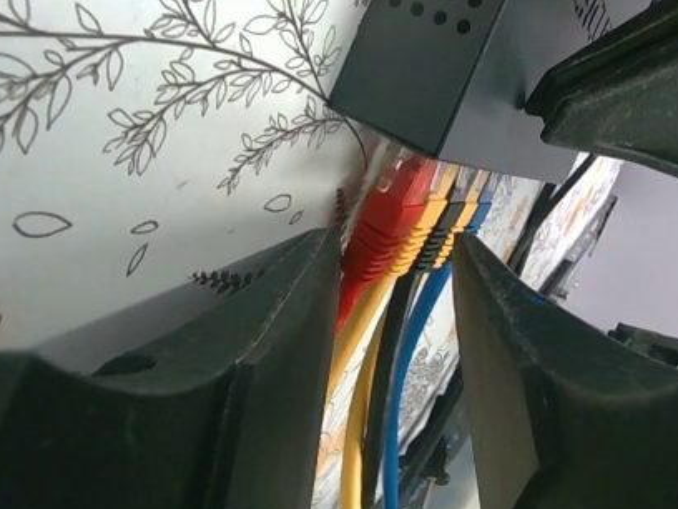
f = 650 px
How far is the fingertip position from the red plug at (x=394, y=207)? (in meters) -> 0.01
